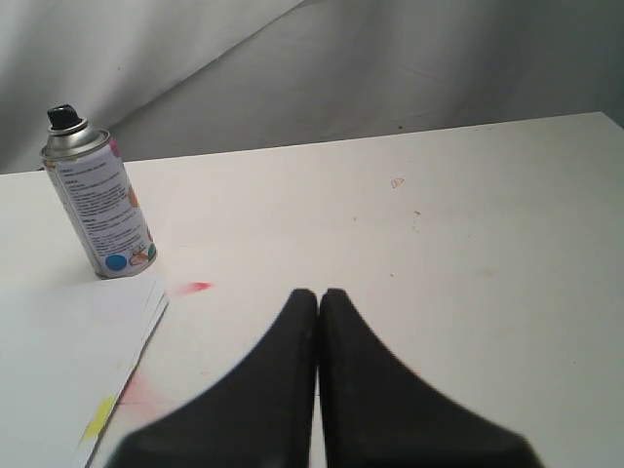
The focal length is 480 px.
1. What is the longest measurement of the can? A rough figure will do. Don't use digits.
Seventeen centimetres.
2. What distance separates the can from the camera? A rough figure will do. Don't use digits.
Forty-two centimetres.
